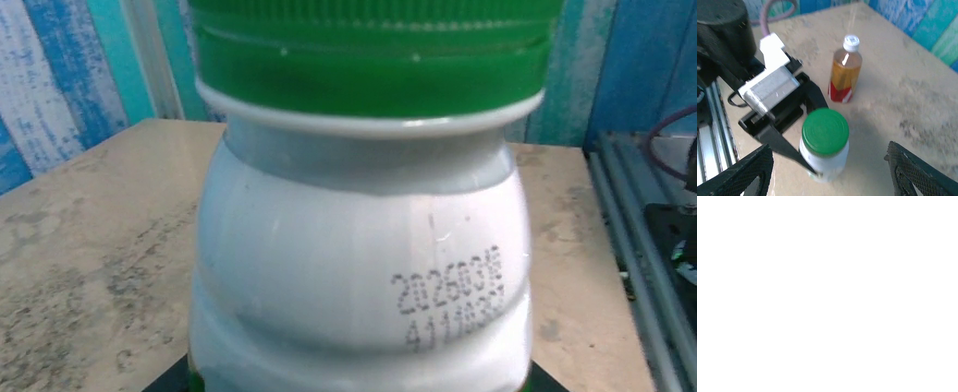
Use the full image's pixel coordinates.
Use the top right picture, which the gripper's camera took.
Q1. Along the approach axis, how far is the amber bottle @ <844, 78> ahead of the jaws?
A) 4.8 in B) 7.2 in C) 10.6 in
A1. C

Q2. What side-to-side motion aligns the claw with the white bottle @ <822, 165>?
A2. Left by 0.3 in

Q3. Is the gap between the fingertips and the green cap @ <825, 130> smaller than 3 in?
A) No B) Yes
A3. B

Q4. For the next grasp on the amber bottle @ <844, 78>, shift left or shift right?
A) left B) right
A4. B

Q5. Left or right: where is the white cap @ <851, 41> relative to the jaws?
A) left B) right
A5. B

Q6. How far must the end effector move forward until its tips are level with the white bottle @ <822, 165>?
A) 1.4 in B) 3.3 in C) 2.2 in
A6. A

